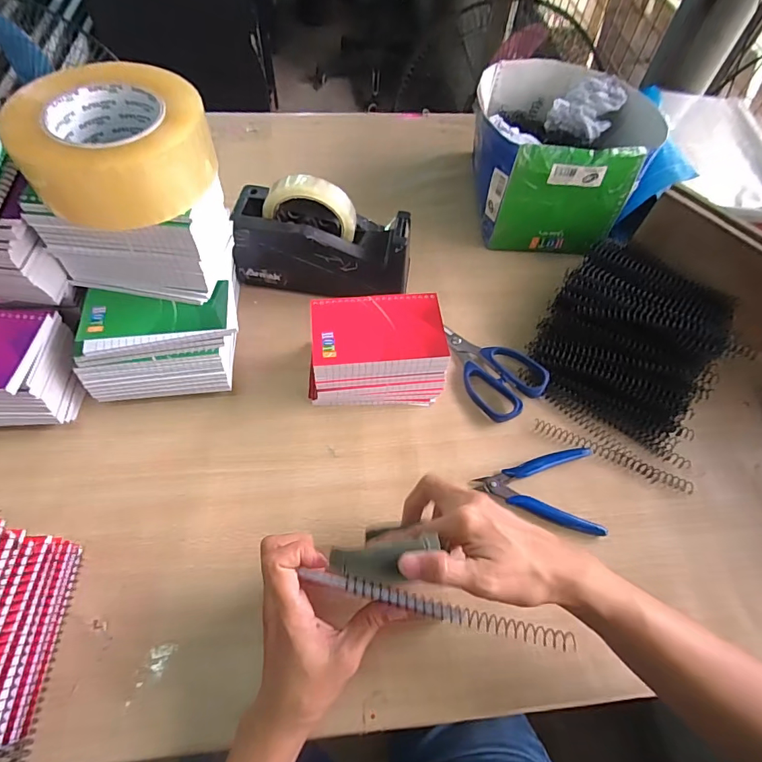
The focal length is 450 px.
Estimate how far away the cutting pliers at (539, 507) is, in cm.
43.3
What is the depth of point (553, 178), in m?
0.54
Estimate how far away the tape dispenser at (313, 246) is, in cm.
51.3
